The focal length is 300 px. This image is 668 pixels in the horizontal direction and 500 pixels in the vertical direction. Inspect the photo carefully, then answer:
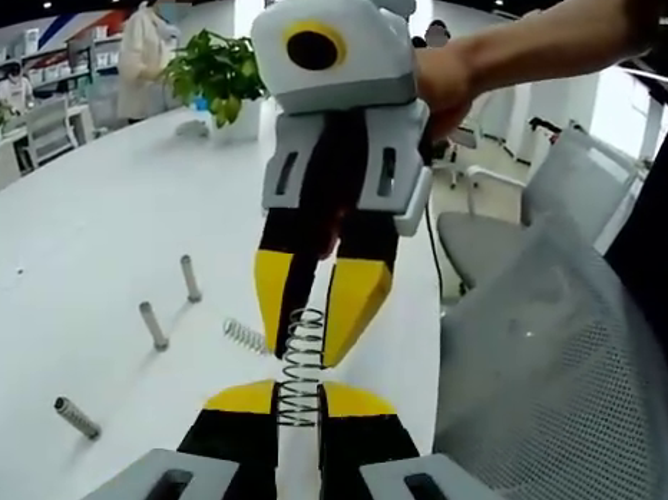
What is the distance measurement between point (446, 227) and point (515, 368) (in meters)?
0.909

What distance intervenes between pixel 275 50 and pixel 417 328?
0.949 feet

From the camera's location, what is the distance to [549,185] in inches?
37.08

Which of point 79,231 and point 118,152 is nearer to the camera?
point 79,231

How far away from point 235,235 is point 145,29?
148.3 centimetres

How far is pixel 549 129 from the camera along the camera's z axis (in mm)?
2718

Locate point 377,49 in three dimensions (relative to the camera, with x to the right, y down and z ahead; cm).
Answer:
(2.1, -8.7, 11.0)

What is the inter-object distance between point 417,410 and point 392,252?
18.4 cm

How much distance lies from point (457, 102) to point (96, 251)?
19.09 inches

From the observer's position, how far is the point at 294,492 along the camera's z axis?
0.168 metres

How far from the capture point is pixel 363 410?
0.085 m

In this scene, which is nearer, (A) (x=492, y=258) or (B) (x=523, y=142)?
(A) (x=492, y=258)

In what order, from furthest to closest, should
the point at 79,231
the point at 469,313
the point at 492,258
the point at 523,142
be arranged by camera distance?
the point at 523,142 → the point at 492,258 → the point at 79,231 → the point at 469,313

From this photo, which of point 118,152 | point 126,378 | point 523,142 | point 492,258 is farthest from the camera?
point 523,142

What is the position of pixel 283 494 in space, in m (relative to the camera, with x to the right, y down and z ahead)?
(-0.031, 0.179, 0.165)

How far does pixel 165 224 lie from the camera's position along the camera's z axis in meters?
0.429

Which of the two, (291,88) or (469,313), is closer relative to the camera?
(291,88)

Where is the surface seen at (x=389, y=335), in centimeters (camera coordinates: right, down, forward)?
(5.8, 8.9, 30.3)

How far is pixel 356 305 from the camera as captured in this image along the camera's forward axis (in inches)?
4.72

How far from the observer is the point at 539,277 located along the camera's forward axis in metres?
0.230

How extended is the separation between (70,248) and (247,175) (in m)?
0.379

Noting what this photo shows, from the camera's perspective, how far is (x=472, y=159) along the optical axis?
345.6 centimetres

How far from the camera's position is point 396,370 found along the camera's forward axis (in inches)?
10.57
